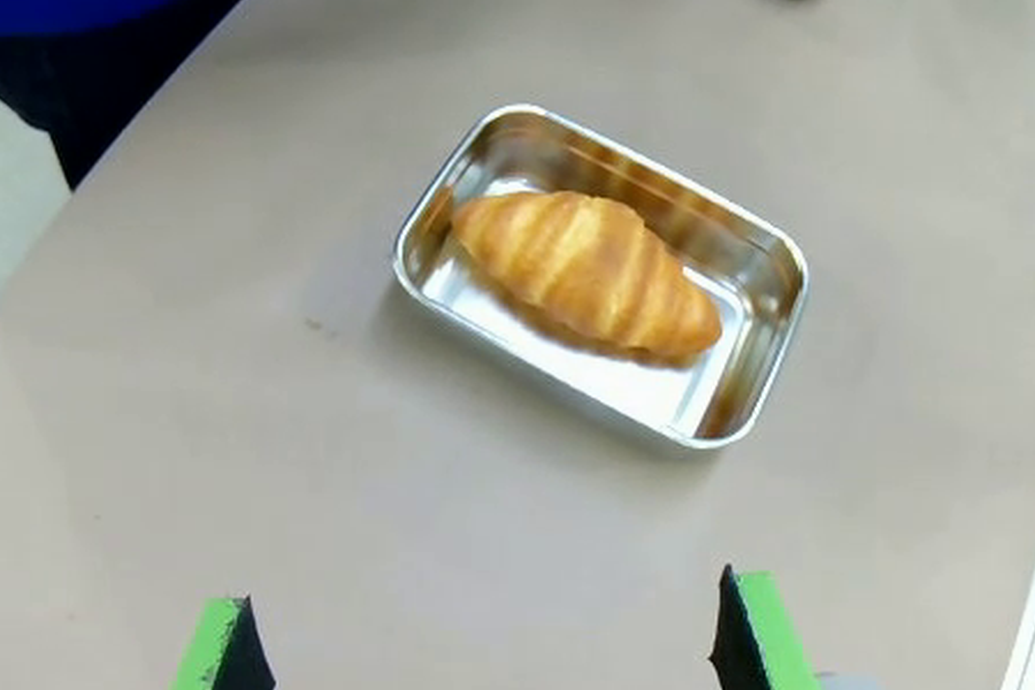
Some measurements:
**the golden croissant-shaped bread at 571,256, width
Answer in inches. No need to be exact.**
3 in

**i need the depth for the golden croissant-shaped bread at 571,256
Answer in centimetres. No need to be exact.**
40 cm

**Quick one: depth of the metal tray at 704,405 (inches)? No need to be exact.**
17 in

